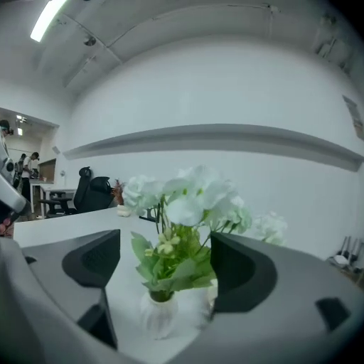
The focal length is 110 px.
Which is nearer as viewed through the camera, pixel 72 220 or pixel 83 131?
pixel 72 220

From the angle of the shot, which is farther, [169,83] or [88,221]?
[169,83]

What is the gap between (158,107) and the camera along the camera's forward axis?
33.58 inches

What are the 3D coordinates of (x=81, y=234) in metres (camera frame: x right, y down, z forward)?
(-0.435, 0.238, 0.322)

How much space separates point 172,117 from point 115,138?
69.4 centimetres

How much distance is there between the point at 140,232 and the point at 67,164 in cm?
257.8

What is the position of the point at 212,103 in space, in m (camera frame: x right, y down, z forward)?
(0.259, -0.603, 0.733)

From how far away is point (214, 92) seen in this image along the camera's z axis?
0.73 metres

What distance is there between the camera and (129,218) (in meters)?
0.64

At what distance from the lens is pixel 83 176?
1197mm

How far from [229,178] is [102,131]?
152.2 cm

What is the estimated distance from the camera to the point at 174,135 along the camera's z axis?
961 mm

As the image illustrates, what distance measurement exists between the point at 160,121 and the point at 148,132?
0.16 meters

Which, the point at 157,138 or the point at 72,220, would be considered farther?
the point at 157,138

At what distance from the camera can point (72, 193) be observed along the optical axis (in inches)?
50.21

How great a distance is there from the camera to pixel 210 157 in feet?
2.88

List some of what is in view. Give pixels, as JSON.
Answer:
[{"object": "vase", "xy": [158, 314]}]

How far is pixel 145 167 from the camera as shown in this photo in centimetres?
102.9
